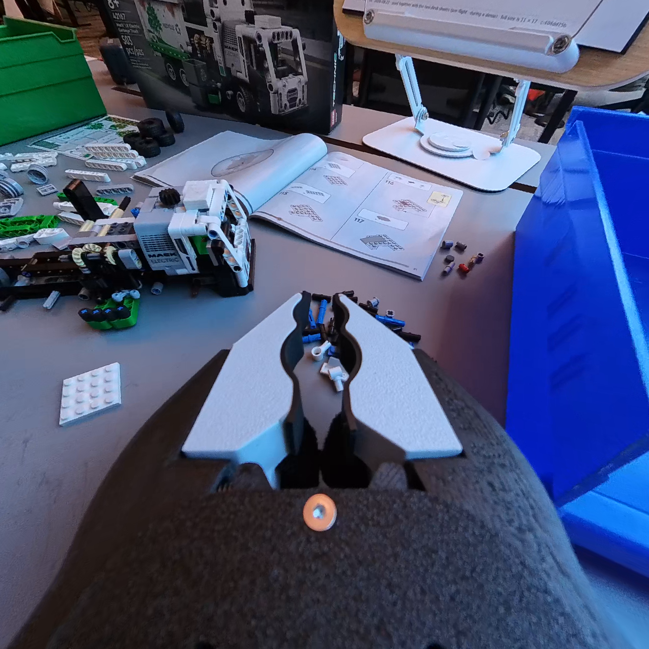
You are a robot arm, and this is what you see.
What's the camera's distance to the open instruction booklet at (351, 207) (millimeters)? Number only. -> 309
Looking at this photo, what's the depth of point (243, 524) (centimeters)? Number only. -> 4.8
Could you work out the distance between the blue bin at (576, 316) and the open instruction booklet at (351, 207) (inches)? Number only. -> 9.5
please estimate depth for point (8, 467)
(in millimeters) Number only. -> 152
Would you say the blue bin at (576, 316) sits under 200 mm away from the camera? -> Yes
